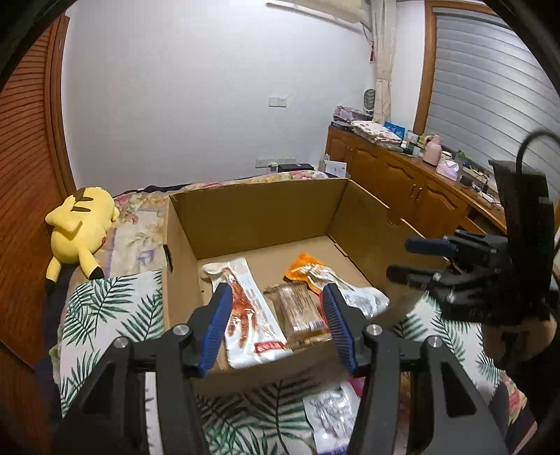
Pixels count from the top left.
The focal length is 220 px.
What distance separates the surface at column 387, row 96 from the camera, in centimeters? 153.1 centimeters
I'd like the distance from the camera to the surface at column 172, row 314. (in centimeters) 14.1 centimeters
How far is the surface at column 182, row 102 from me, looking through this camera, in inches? 54.1 inches
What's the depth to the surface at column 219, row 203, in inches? 11.9 inches
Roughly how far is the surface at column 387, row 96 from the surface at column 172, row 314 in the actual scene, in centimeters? 222.2 centimeters
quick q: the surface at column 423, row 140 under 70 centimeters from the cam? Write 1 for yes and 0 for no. 0
